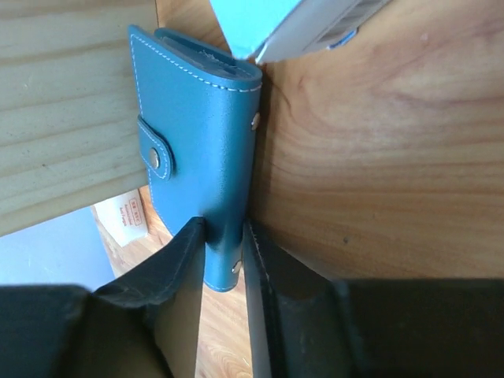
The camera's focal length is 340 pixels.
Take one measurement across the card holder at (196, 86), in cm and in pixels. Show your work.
Actual size ≈ 11.0 cm
Edge pixels: (193, 39), (217, 290)
Size in pixels = sqrt((217 - 193)^2 + (290 - 39)^2) = 252 px
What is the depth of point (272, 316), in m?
0.074
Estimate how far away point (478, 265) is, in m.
0.074
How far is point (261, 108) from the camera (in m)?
0.119
